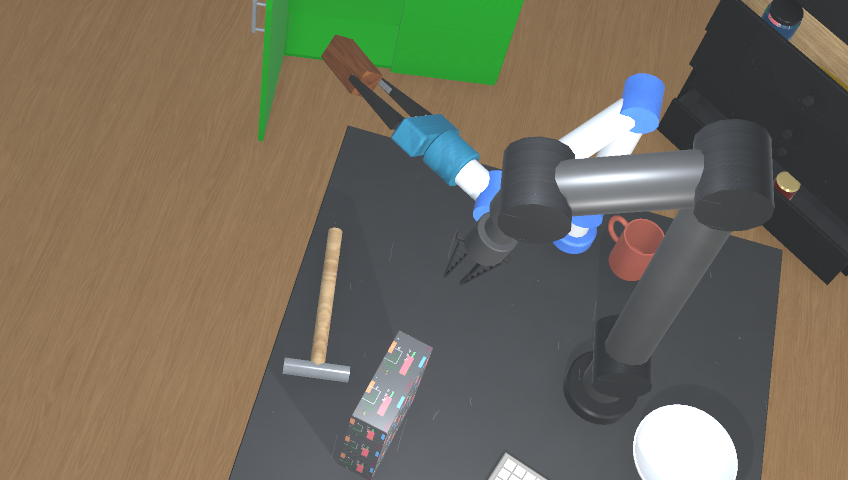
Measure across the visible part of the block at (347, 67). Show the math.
Actual size ≈ 5.9 cm
Edges: (337, 76), (364, 53)
Size in the image = √((364 - 337)² + (76 - 53)²) = 35 px
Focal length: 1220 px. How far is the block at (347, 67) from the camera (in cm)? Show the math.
Distance from the camera = focal length · actual size / size in the image = 1220 · 5.9 / 35 = 205.7 cm
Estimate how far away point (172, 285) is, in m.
2.971
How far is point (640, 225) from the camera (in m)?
2.197
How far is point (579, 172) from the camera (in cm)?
154.0
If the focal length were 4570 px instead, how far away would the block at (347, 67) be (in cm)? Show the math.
Distance from the camera = focal length · actual size / size in the image = 4570 · 5.9 / 35 = 770.4 cm
